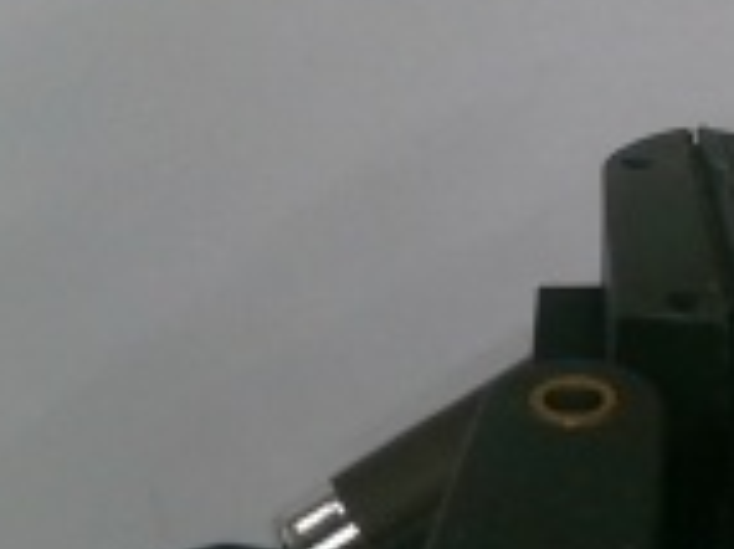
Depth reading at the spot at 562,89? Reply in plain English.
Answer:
Maybe 7.3 inches.
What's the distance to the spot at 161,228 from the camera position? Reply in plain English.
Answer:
Approximately 7.5 inches.
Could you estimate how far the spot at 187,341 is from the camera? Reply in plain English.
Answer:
The depth is 7.2 inches.
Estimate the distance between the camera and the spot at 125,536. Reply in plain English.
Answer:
Around 6.8 inches.
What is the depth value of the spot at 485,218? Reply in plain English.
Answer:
The camera is 7.1 inches from the spot at 485,218.
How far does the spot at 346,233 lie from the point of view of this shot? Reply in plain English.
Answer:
7.2 inches, roughly.
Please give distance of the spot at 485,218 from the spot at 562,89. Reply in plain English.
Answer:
roughly 1.1 inches
